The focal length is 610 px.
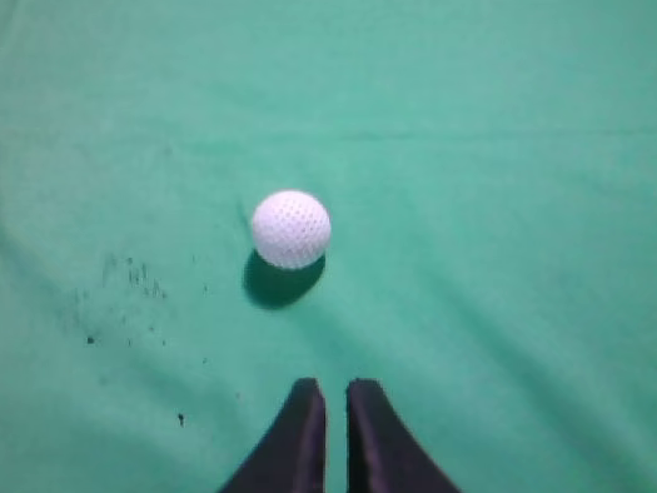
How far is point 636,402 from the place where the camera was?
27.2 cm

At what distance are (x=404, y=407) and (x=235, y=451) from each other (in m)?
0.079

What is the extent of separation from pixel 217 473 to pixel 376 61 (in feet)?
0.838

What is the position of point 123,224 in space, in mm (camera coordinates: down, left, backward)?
(-12, 114, -344)

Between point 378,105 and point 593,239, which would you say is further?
point 378,105

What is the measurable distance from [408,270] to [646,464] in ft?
0.438

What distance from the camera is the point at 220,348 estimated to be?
0.991 feet

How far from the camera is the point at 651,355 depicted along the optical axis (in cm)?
28.0

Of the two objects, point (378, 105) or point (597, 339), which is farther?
point (378, 105)

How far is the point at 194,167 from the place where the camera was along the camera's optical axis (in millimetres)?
358

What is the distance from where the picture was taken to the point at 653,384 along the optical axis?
0.900 ft

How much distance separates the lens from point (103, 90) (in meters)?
0.396

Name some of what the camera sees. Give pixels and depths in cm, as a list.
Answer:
- ball (290, 230): 29.1 cm

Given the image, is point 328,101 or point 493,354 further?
point 328,101

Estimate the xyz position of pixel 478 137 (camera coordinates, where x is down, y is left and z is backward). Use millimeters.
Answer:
(-62, -85, -348)

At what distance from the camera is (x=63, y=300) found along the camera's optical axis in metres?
0.324

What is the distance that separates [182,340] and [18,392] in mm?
81

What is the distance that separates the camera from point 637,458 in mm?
261
